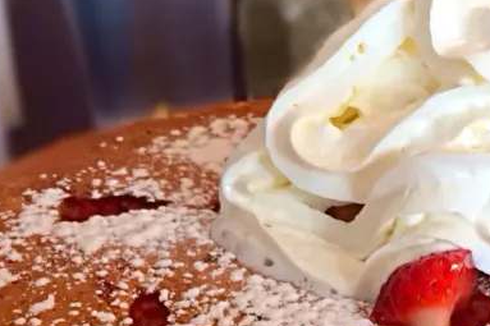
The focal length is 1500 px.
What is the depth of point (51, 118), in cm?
56.2
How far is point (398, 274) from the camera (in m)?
0.340
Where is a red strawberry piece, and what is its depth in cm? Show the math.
Pixel: (426, 293)
Edge pixels: (376, 322), (471, 265)
Span in pixels = √((471 - 376)² + (322 - 265)²) = 111 px
Physical span ≈ 2.5 cm
Depth = focal length × physical span / span in pixels = 1500 × 2.5 / 111 = 33.8 cm
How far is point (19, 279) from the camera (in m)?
0.353
